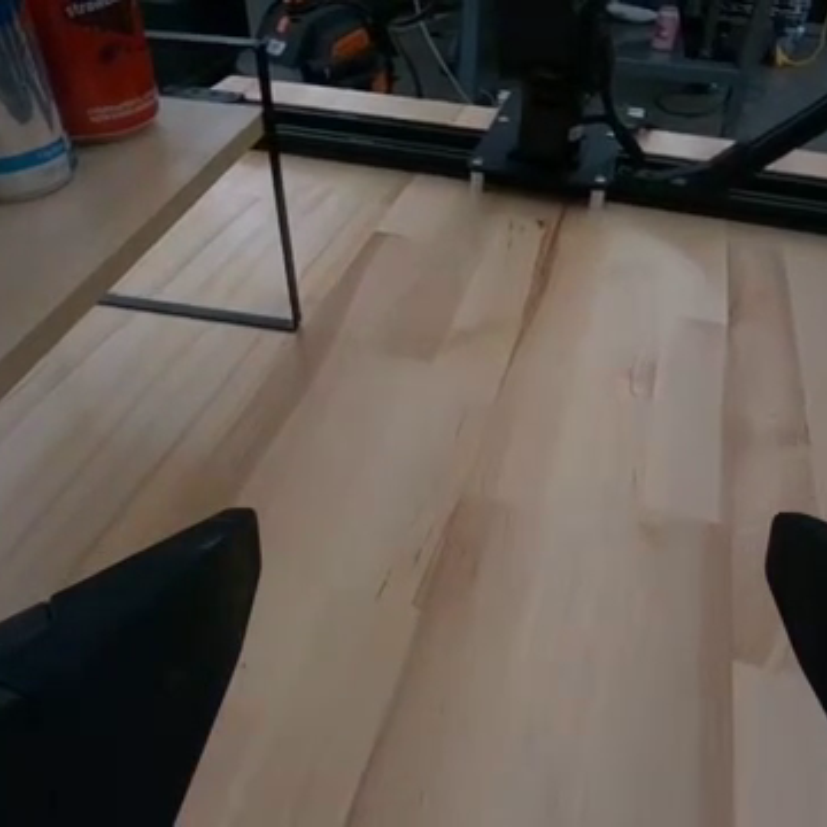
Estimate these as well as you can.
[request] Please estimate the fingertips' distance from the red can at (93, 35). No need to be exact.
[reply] 328 mm
